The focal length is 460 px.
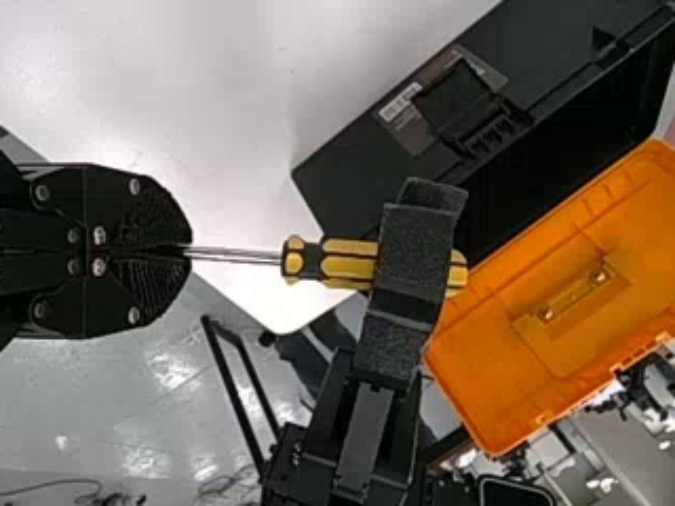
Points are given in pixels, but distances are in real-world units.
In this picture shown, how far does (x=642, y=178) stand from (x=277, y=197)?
42.7 centimetres

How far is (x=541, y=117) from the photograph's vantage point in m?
0.377

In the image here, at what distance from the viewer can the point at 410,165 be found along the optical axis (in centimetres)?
42.2

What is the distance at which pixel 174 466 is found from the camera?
2.995 metres

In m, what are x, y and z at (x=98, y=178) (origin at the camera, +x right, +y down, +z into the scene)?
(-0.072, -0.022, 0.135)

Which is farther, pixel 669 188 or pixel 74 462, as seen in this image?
pixel 74 462

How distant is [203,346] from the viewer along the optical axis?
210.3 centimetres

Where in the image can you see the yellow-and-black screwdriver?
[342, 262]

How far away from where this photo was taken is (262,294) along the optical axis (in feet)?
2.106

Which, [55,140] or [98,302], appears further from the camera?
[55,140]

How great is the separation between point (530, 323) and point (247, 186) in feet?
1.158

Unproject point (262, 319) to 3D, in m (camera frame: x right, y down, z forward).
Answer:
(-0.113, 0.100, 0.693)

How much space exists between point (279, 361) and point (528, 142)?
83.34 inches

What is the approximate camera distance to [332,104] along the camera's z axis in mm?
455

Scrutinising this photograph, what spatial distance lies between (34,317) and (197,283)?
5.606 feet

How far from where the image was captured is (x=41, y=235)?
116mm

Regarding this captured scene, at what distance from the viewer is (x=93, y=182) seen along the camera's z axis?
13.4cm

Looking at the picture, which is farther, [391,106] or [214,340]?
[214,340]
